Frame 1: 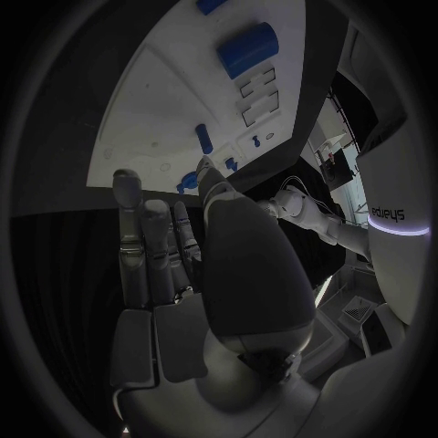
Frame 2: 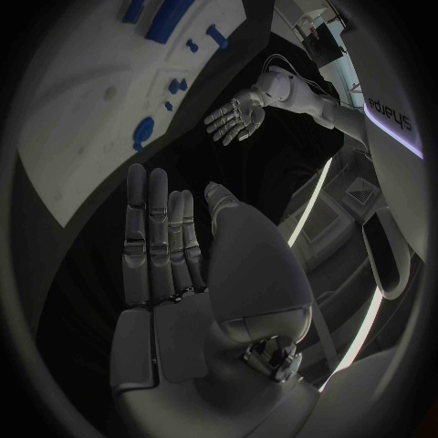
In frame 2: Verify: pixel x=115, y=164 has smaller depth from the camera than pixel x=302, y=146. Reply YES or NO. YES
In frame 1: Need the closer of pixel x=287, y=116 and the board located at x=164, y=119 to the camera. The board located at x=164, y=119
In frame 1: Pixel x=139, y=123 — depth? 11.1 cm
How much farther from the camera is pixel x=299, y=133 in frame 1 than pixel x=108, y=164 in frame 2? 11.3 cm
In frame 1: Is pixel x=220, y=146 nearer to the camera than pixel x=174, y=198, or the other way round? Pixel x=220, y=146
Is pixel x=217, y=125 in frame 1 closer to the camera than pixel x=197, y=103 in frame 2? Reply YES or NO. YES
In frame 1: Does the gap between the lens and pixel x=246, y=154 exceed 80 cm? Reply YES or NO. NO
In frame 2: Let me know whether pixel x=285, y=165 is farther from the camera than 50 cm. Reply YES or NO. YES
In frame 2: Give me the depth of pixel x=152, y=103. 19.4 cm
